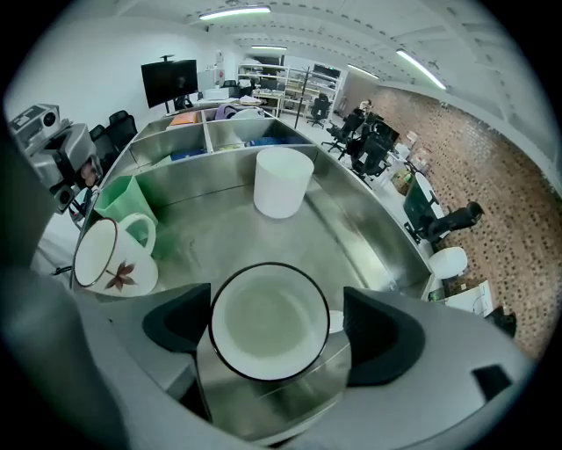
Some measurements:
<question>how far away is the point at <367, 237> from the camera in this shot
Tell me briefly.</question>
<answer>22.6 centimeters, roughly.</answer>
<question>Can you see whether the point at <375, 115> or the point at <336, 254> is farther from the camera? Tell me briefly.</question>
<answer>the point at <375, 115></answer>
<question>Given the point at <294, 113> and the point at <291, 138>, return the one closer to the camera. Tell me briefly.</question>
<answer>The point at <291, 138> is closer to the camera.</answer>
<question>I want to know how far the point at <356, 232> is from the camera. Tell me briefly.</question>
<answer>23.9 centimeters.</answer>
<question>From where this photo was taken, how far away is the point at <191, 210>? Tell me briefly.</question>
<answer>Approximately 21.8 centimeters.</answer>
